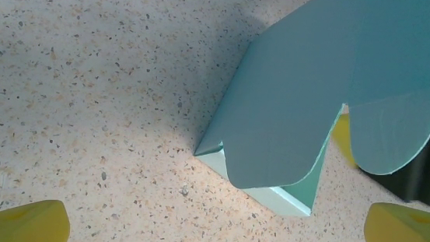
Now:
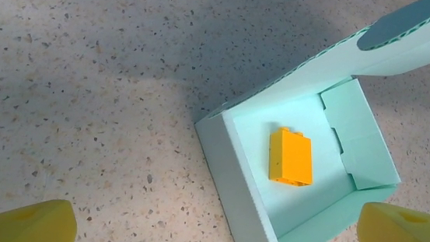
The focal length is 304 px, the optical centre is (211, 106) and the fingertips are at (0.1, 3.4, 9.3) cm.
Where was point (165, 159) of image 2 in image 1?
[119, 157]
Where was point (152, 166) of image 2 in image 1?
[106, 164]
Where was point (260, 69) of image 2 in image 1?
[214, 69]
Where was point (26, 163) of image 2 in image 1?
out of view
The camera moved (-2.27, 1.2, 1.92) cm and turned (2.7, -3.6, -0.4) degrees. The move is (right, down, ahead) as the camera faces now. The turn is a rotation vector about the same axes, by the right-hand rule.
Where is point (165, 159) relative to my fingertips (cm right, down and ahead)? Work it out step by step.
In image 1: (119, 157)
Lens distortion: small
With the camera's turn undone = (119, 157) rotated by (-2.7, 3.6, 0.4) degrees = (138, 170)
Disparity in x = 138 - 165 = -27 px
Pixels from centre = 138 - 211 = -73 px
Depth = (focal length * move right - pixels from centre * move ahead) / disparity = (304 * (-2.27) - (-73) * 1.92) / (-27) = (-690.08 - (-140.16)) / (-27) = -549.92 / (-27) = 20.4 cm
Right of the camera = (x - centre x) * depth / focal length = (165 - 211) * 20.4 / 304 = -3.1 cm
Down from the camera = (y - centre y) * depth / focal length = (159 - 106) * 20.4 / 304 = 3.6 cm
From the fingertips = (right, down, depth) - fingertips = (-3.1, 3.6, 20.4) - (0.1, 3.4, 9.3) = (-3.2, 0.2, 11.1) cm
Between the fingers? no
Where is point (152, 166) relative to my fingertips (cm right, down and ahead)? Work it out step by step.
In image 1: (106, 164)
Lens distortion: small
With the camera's turn undone = (106, 164) rotated by (-2.7, 3.6, 0.4) degrees = (126, 177)
Disparity in x = 126 - 152 = -26 px
Pixels from centre = 126 - 211 = -85 px
Depth = (focal length * move right - pixels from centre * move ahead) / disparity = (304 * (-2.27) - (-85) * 1.92) / (-26) = (-690.08 - (-163.2)) / (-26) = -526.88 / (-26) = 20.3 cm
Right of the camera = (x - centre x) * depth / focal length = (152 - 211) * 20.3 / 304 = -3.9 cm
Down from the camera = (y - centre y) * depth / focal length = (166 - 106) * 20.3 / 304 = 4.0 cm
From the fingertips = (right, down, depth) - fingertips = (-3.9, 4.0, 20.3) - (0.1, 3.4, 9.3) = (-4.0, 0.6, 11.0) cm
Between the fingers? no
